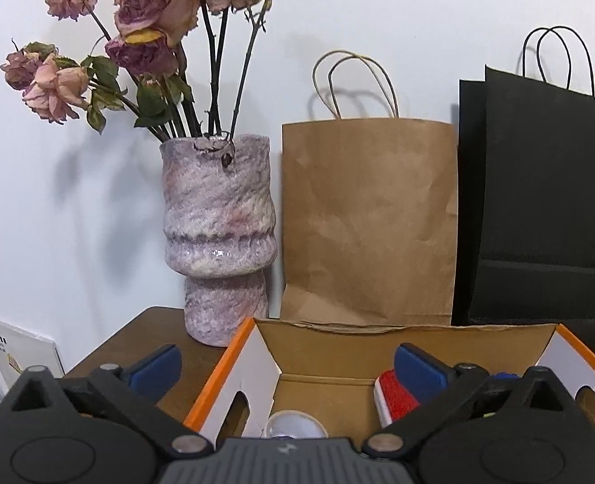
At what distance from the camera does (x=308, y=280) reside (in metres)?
0.41

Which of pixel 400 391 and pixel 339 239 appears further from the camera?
pixel 339 239

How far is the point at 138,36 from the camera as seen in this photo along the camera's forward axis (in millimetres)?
214

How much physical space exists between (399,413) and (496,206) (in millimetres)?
219

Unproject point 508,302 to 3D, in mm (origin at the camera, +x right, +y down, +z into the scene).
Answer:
(227, 61, 306)

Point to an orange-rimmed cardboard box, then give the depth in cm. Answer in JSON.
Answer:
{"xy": [218, 381], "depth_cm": 21.3}

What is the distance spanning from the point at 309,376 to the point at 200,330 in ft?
0.48

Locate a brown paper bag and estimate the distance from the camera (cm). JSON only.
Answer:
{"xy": [367, 219], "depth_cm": 36.4}

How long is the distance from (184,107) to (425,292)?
1.073 feet

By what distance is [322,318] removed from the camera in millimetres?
390

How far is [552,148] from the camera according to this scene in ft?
0.88

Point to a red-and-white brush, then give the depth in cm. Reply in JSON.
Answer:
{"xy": [394, 395], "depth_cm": 24.0}

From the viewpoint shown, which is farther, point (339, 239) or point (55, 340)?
point (55, 340)

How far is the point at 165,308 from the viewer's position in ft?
1.60

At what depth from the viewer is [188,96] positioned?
0.30m

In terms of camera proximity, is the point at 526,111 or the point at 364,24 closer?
the point at 526,111

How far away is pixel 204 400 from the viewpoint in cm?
18.9

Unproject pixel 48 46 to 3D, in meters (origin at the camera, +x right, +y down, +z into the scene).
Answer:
(-0.327, -0.270, 0.297)

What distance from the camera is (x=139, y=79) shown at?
1.050ft

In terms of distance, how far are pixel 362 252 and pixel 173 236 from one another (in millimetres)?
208

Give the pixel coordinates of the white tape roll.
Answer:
[295, 424]
